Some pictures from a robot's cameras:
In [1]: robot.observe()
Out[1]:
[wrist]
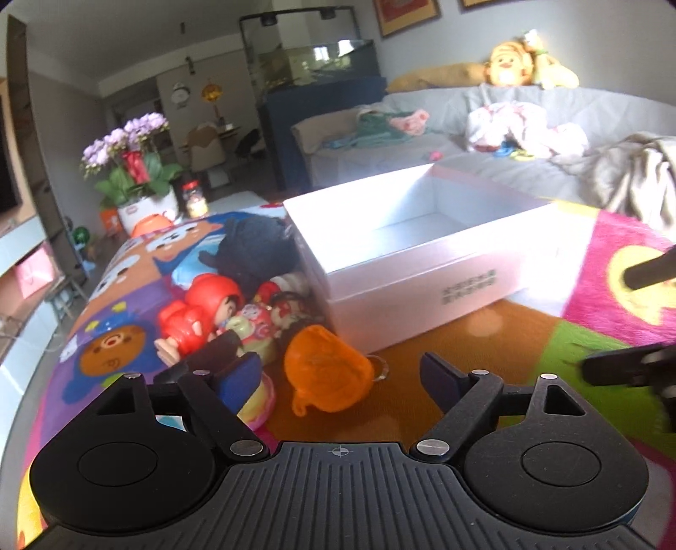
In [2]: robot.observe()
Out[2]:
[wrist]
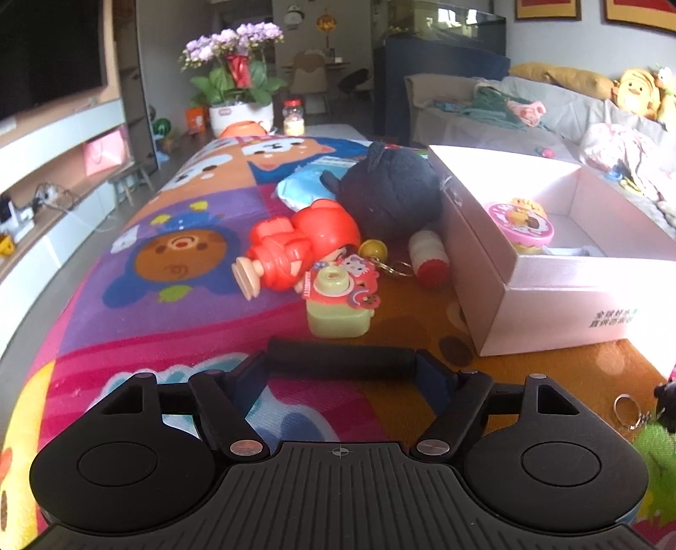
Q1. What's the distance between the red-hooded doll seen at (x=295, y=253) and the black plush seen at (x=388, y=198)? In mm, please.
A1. Approximately 77 mm.

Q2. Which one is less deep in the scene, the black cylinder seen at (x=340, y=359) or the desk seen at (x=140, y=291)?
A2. The black cylinder.

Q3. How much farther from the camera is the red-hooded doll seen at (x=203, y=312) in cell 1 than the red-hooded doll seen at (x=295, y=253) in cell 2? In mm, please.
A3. 43 mm.

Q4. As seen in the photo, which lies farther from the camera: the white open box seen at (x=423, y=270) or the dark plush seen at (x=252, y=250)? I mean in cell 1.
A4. The dark plush.

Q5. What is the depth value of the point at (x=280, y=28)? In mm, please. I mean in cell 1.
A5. Approximately 1956 mm.

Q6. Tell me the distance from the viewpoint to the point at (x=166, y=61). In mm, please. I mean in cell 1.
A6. Approximately 3697 mm.

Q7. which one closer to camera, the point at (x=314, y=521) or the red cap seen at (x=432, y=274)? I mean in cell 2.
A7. The point at (x=314, y=521).

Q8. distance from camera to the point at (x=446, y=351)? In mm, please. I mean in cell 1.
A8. Approximately 199 mm.

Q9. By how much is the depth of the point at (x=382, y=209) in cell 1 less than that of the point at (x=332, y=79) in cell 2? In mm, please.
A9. 3135 mm.

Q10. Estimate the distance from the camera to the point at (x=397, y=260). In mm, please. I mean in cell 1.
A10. Approximately 185 mm.

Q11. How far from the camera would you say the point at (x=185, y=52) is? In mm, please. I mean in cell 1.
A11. Approximately 3735 mm.

